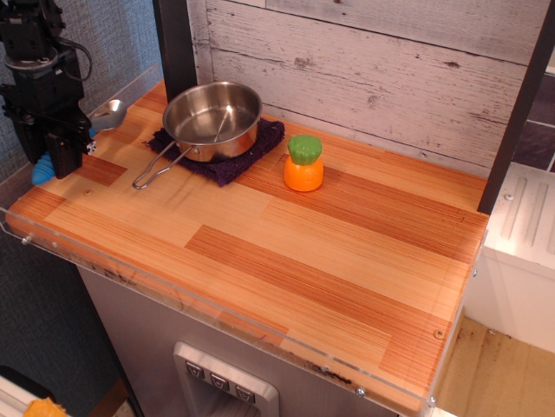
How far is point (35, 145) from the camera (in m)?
0.483
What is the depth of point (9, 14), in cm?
39.7
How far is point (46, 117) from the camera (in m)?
0.440
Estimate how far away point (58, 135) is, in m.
0.447
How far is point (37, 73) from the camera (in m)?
0.412
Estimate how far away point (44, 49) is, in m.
0.412
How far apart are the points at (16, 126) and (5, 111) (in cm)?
2.7
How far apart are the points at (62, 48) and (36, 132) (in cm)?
8.5
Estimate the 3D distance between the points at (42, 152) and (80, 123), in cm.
8.3
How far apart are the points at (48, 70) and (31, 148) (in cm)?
8.8
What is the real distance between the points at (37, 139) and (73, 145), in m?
0.052
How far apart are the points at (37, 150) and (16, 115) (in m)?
0.039
